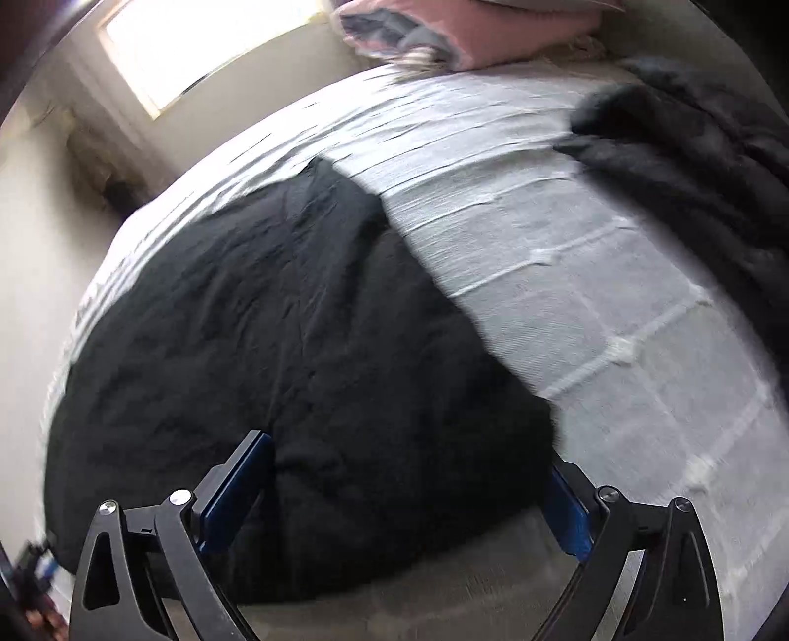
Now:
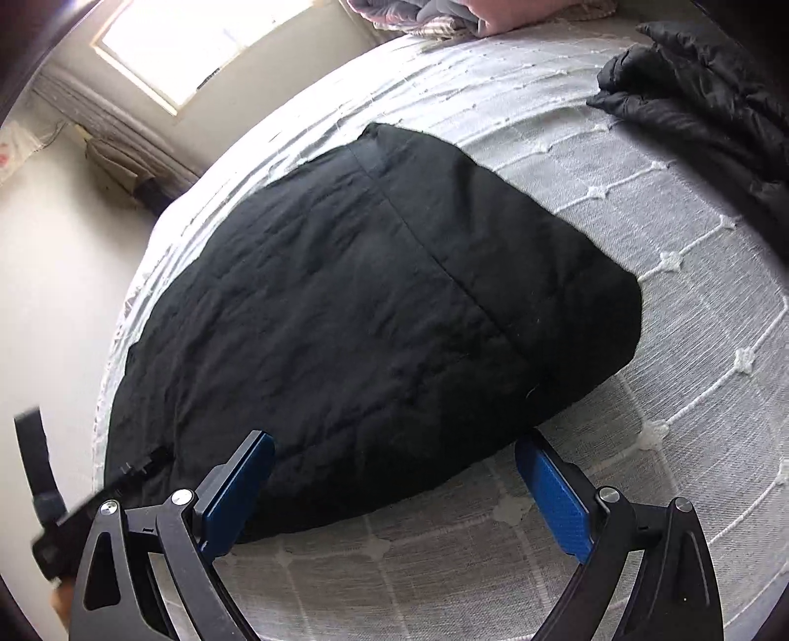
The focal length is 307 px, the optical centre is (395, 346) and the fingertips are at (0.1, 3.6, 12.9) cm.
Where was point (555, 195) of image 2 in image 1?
[491, 257]
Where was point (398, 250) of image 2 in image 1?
[281, 341]
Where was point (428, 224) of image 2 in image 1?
[315, 309]
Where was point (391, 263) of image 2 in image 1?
[271, 357]
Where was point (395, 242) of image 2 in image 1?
[283, 328]
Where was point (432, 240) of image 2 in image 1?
[312, 335]
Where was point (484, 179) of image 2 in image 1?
[387, 252]
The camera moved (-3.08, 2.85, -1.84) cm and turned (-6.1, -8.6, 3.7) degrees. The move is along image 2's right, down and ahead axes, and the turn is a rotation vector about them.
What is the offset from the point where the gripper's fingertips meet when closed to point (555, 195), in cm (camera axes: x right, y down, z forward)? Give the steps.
Same point in image 1: (491, 257)
Lens distortion: too large to triangulate
Estimated depth ≈ 15.5 cm
Right of the camera ≈ 9.9 cm
Down from the camera ≈ -9.5 cm
From the fingertips = (right, down, depth) − fingertips = (9.9, -9.5, 15.5) − (0.1, 3.6, 12.9) = (9.8, -13.1, 2.6) cm
Between the fingers? no
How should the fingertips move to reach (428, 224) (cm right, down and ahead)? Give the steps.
Same point in image 1: (315, 309)
Lens distortion: small
Without the rotation = (315, 309) rotated by (6.1, 8.6, -3.7) degrees = (359, 281)
Parallax in x = 359 − 428 = -69 px
Pixels from centre = 359 − 395 = -36 px
Depth = (focal length × move right − pixels from centre × move ahead) ÷ parallax = (307 × (-3.08) − (-36) × (-1.84)) ÷ (-69) = (-945.56 − 66.24) ÷ (-69) = -1011.8 ÷ (-69) = 14.7 cm
Right of the camera ≈ 1.7 cm
Down from the camera ≈ -6.2 cm
From the fingertips = (right, down, depth) − fingertips = (1.7, -6.2, 14.7) − (0.1, 3.6, 12.9) = (1.6, -9.8, 1.8) cm
Between the fingers? no
